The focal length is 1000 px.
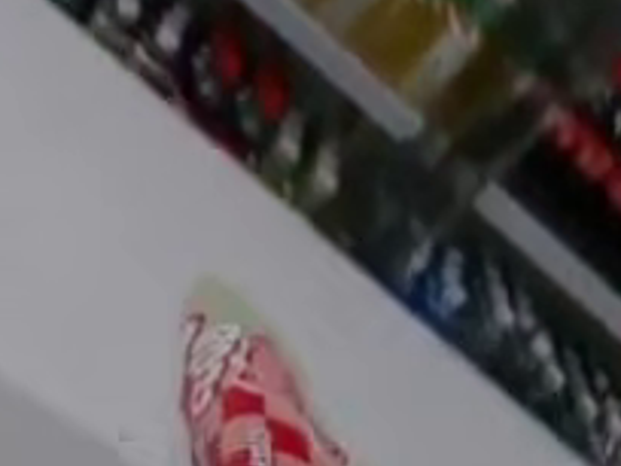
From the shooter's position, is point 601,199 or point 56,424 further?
point 601,199

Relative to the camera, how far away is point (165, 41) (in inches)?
53.74

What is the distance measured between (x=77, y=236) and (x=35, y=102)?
84 mm

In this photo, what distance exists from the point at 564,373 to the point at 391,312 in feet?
3.75

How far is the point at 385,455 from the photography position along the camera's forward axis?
0.46m

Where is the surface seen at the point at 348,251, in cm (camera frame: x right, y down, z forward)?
(4.9, 2.8, 139.2)

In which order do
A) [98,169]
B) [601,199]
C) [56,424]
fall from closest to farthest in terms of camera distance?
1. [56,424]
2. [98,169]
3. [601,199]

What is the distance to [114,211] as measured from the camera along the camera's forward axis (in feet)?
1.39

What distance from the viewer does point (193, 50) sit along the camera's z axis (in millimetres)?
1432

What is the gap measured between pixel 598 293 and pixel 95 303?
1.24 meters

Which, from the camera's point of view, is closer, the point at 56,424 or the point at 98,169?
the point at 56,424

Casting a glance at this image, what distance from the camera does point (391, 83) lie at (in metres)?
1.40

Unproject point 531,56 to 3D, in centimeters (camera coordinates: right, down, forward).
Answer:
(27.2, -21.7, 130.3)

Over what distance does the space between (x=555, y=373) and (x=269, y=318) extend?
119.4cm

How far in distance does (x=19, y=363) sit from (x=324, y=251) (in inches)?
11.15

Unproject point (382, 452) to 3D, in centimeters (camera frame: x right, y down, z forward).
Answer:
(3.2, 10.1, 45.7)

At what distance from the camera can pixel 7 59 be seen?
1.472ft

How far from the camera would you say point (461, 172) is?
1.32m

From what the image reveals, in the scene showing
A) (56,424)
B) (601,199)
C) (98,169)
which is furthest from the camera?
(601,199)

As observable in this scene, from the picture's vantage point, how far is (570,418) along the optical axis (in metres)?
1.59

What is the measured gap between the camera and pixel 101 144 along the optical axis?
0.46 metres

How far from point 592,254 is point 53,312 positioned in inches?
50.62
